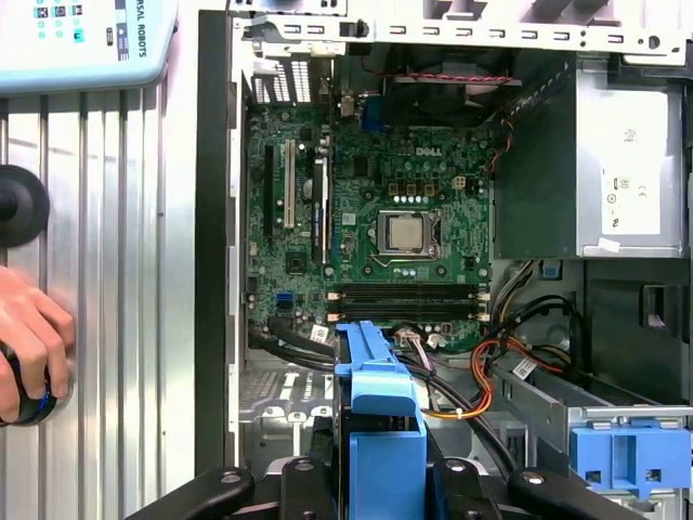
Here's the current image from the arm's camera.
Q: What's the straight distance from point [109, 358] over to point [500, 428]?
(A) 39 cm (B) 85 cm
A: (A) 39 cm
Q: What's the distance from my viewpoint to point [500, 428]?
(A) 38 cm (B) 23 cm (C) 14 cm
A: (A) 38 cm
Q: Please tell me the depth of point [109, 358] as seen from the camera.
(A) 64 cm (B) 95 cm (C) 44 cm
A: (C) 44 cm
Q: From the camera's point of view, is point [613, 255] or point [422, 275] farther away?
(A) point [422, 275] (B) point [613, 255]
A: (A) point [422, 275]
